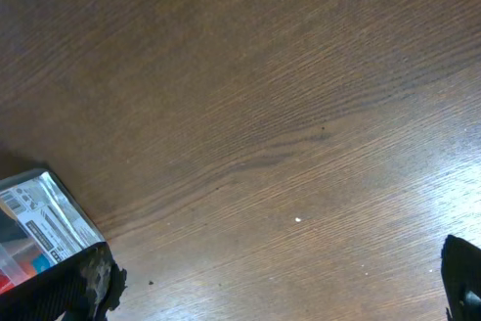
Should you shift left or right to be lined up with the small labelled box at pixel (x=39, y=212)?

left

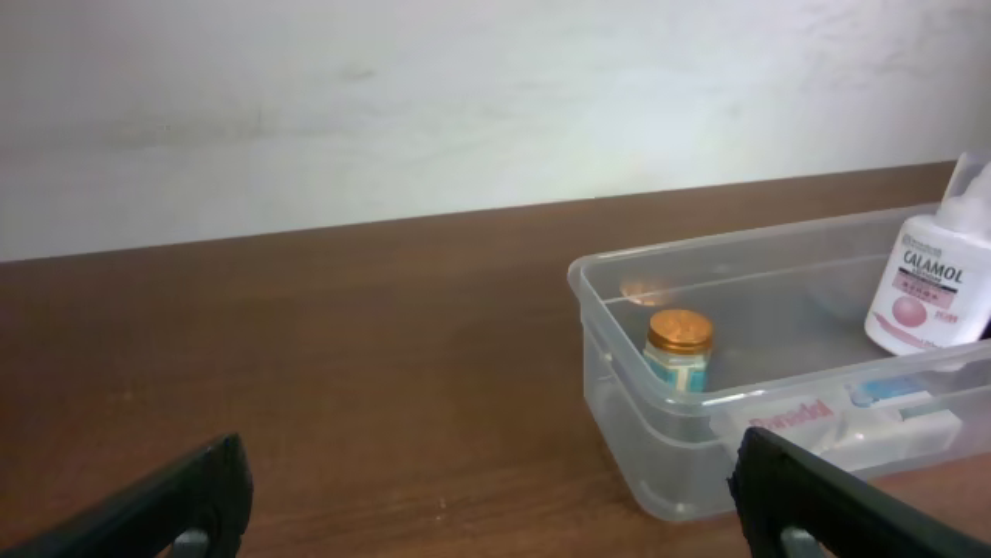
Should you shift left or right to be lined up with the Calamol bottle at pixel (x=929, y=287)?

right

